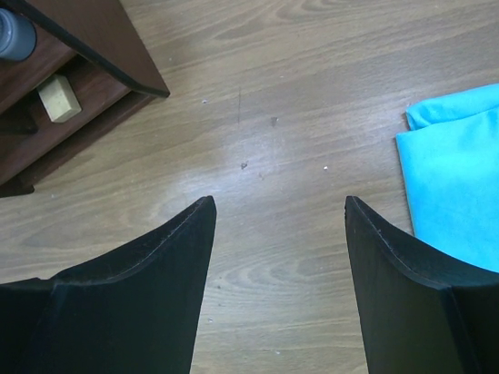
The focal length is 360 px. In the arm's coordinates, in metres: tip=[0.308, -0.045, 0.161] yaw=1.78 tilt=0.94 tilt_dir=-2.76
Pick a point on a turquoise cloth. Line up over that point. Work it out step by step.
Turquoise cloth: pixel (492, 153)
Going straight down, the gripper lands at: (328, 190)
Offset right in the image ≈ 0.117 m
Offset up in the image ≈ 0.025 m
Image right, in the arm's axes = (cos(yaw), sin(yaw)) = (cos(1.78), sin(1.78)) = (-0.208, 0.978)
Image up, in the arm's axes = (-sin(yaw), cos(yaw)) = (-0.978, -0.208)
Move = offset right × image right + offset up × image up = 0.117 × (-0.208, 0.978) + 0.025 × (-0.978, -0.208) = (-0.049, 0.109) m
Goal = tip + move = (0.308, -0.045) + (-0.049, 0.109) = (0.259, 0.064) m
Length of the move = √((-0.049)² + 0.109²) = 0.120 m
Lined up already (within 0.02 m)? 0.120 ≥ 0.02, so no
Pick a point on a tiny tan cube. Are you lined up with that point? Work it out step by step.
Tiny tan cube: pixel (55, 92)
Going straight down, the gripper lands at: (328, 190)
Offset right in the image ≈ -0.208 m
Offset up in the image ≈ 0.081 m
Image right, in the arm's axes = (cos(yaw), sin(yaw)) = (cos(1.78), sin(1.78)) = (-0.208, 0.978)
Image up, in the arm's axes = (-sin(yaw), cos(yaw)) = (-0.978, -0.208)
Move = offset right × image right + offset up × image up = -0.208 × (-0.208, 0.978) + 0.081 × (-0.978, -0.208) = (-0.036, -0.220) m
Goal = tip + move = (0.308, -0.045) + (-0.036, -0.220) = (0.272, -0.265) m
Length of the move = √((-0.036)² + (-0.220)²) = 0.223 m
Lined up (within 0.02 m)? 0.223 ≥ 0.02, so no
